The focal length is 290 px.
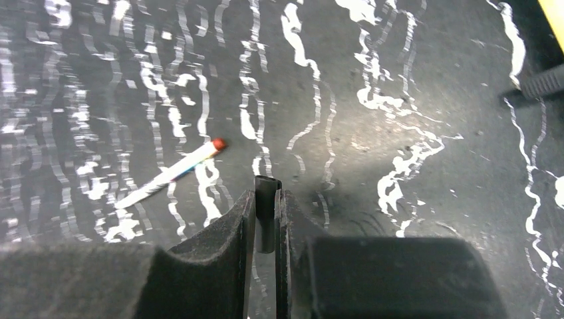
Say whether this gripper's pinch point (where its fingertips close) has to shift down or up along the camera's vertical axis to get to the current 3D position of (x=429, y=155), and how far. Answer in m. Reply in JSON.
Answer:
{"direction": "up", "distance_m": 0.022}

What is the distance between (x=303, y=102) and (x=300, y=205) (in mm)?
83

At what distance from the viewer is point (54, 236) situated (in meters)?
0.315

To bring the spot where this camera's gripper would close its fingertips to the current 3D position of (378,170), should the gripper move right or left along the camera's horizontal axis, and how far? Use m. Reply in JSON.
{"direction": "right", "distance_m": 0.080}

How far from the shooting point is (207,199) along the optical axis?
0.258 m

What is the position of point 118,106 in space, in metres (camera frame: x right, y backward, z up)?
(-0.164, -0.288, 0.056)

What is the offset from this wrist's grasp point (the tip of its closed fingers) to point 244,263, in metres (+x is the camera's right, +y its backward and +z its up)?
(-0.003, 0.067, -0.012)

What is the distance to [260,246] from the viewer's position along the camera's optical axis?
15.3 cm

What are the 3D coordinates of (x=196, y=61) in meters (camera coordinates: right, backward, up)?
(-0.078, -0.261, 0.092)

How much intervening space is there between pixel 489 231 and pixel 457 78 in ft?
0.352

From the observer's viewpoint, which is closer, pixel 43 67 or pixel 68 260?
pixel 68 260

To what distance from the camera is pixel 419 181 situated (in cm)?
20.6

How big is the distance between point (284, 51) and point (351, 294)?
0.759 ft

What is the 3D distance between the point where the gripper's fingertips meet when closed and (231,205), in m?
0.110

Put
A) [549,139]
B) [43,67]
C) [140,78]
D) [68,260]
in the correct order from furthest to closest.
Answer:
[43,67]
[140,78]
[549,139]
[68,260]

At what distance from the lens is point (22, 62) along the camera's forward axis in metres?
0.330

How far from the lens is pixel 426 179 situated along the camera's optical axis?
8.07 inches

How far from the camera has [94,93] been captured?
0.976 feet

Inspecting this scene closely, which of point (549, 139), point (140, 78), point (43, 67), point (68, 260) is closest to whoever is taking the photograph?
point (68, 260)

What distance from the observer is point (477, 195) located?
0.641ft

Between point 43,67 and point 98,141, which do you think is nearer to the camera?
point 98,141

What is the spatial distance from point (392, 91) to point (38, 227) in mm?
395

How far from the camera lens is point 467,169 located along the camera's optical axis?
19.7 centimetres

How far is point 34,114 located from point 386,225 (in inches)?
15.27

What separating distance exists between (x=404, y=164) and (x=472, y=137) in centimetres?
4.8

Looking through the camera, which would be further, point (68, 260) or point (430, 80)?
point (430, 80)

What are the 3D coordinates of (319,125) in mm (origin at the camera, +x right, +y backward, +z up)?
(29, -228, 29)
